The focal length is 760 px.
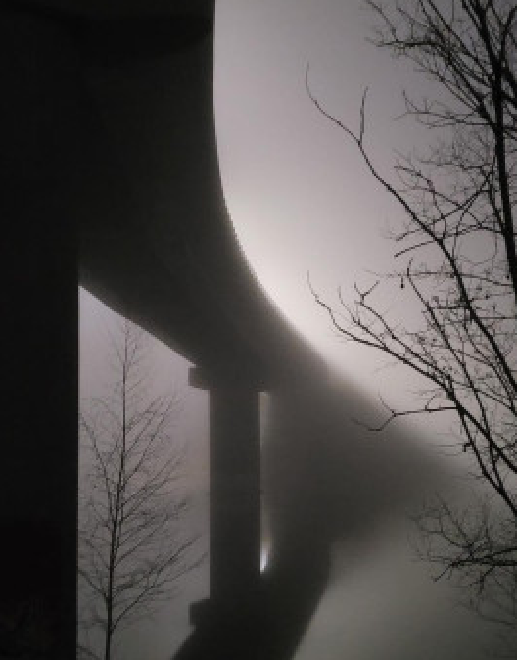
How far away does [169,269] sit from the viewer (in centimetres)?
1463

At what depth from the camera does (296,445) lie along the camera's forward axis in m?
37.4

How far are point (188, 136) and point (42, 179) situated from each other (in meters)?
3.53

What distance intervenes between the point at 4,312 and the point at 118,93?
3136 millimetres

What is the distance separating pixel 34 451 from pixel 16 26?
12.2 ft

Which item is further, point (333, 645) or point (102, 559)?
point (333, 645)

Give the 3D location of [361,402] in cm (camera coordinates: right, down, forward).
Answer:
(512, 361, 3738)

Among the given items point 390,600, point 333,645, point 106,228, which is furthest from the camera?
point 390,600

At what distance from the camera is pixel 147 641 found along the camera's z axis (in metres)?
21.2

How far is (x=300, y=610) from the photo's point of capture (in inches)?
958

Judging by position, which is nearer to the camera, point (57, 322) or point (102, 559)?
point (57, 322)

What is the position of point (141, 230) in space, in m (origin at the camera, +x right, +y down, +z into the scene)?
(-1.81, -1.56, 12.41)

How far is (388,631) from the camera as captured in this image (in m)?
19.7

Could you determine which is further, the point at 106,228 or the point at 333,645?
the point at 333,645

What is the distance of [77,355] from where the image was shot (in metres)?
7.30

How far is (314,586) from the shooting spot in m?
27.5

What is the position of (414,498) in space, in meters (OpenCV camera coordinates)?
(7.75, 8.41, 36.84)

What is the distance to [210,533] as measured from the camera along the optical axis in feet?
83.1

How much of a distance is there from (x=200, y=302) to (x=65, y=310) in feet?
34.9

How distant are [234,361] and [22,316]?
61.3 ft

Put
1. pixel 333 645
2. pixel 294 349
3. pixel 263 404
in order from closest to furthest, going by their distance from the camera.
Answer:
pixel 333 645 < pixel 294 349 < pixel 263 404

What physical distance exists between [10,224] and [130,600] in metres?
6.05

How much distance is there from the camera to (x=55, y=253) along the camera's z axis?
272 inches
